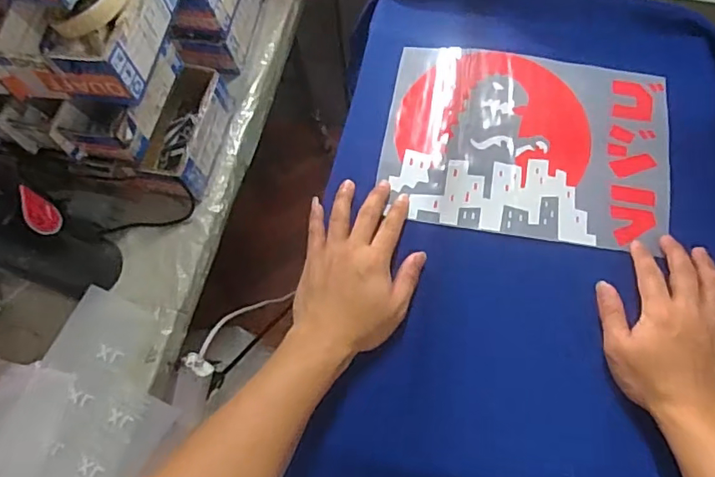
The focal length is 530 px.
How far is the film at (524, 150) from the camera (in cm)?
57.2
